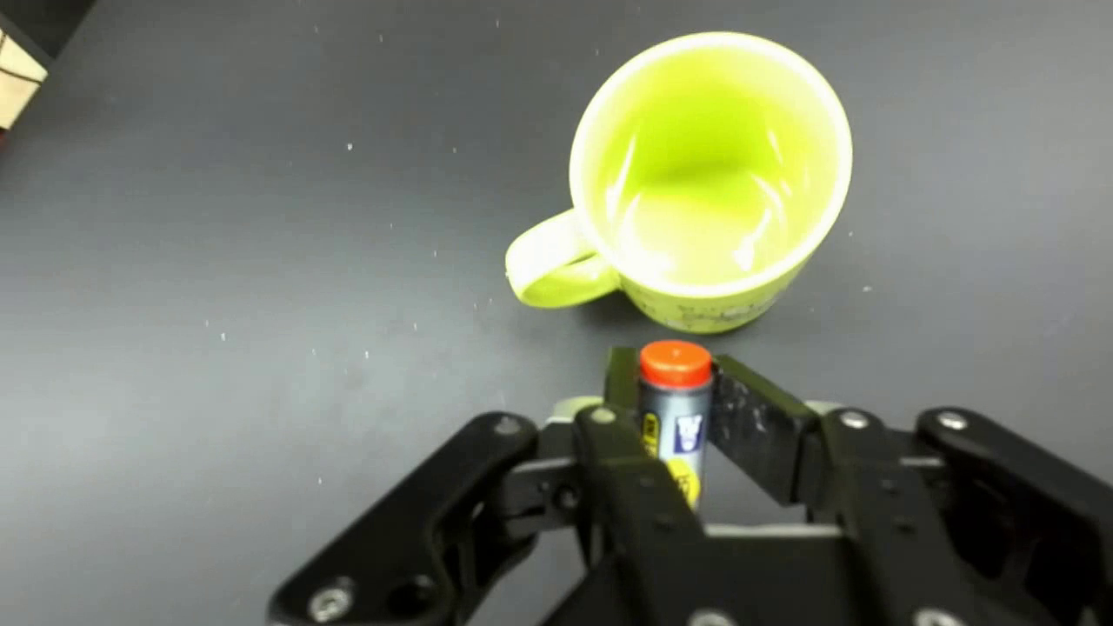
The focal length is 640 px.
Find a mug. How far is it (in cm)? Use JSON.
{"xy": [709, 163], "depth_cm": 26.1}
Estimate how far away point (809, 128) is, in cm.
20.3
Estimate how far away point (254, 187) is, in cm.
34.3
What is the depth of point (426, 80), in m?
0.33
